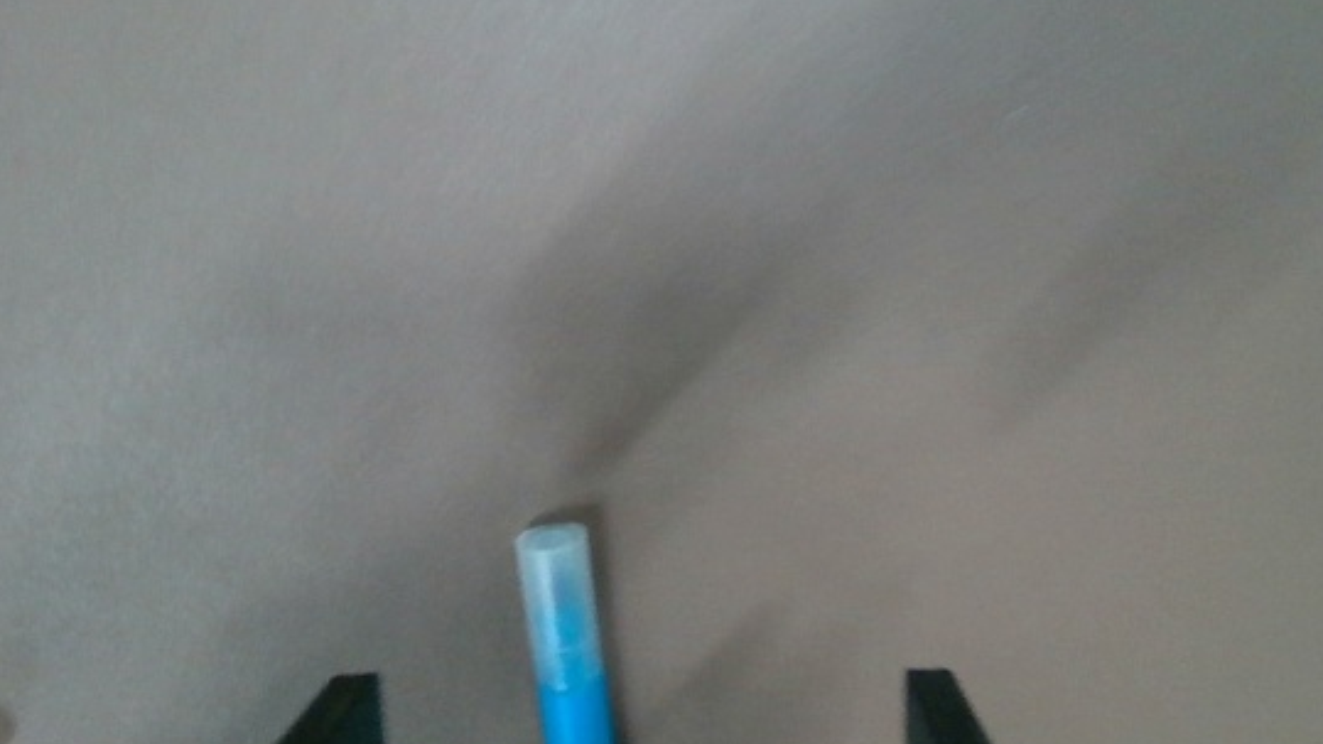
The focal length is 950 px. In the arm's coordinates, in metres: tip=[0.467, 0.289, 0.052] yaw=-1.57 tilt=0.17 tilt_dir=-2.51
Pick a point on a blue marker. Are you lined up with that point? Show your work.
Blue marker: pixel (551, 553)
Going straight down, the gripper lands at: (633, 548)
Error right in the picture: about -0.018 m
Error up in the picture: about 0.004 m
Picture right, in the arm's axes = (cos(yaw), sin(yaw)) = (cos(-1.57), sin(-1.57)) = (0.001, -1.000)
Picture up, in the arm's axes = (-sin(yaw), cos(yaw)) = (1.000, 0.001)
Move = error right * picture right + error up * picture up = -0.018 * (0.001, -1.000) + 0.004 * (1.000, 0.001) = (0.004, 0.018) m
New position = tip + move = (0.467, 0.289) + (0.004, 0.018) = (0.471, 0.307) m
Distance to move = sqrt(0.004^2 + 0.018^2) = 0.018 m
Lined up (within 0.02 m)? 0.018 < 0.02, so yes
